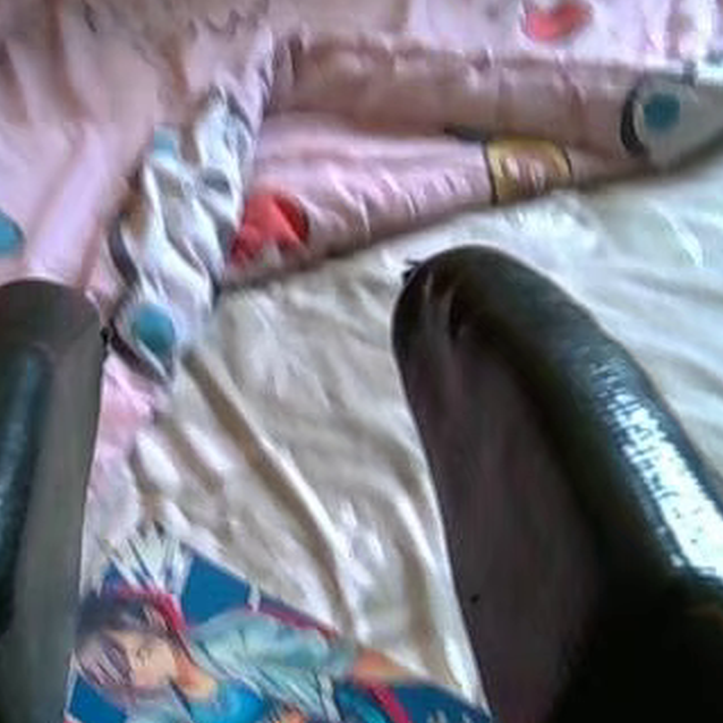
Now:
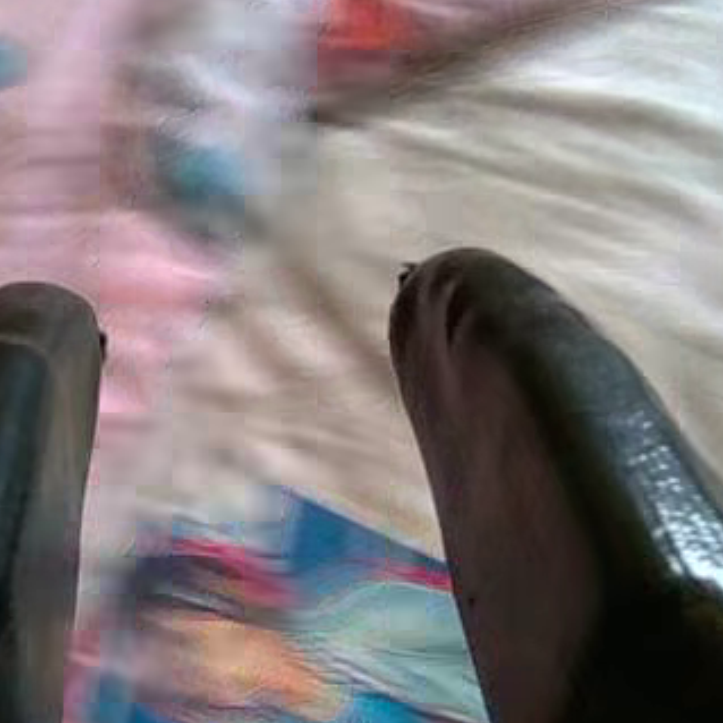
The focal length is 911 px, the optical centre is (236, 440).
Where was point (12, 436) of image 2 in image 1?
on the gripper
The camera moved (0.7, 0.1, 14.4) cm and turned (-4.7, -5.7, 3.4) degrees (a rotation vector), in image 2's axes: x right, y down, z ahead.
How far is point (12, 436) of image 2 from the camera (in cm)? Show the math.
Match in image 1: it moves with the camera, so can't triangulate
Estimated depth ≈ 6.5 cm
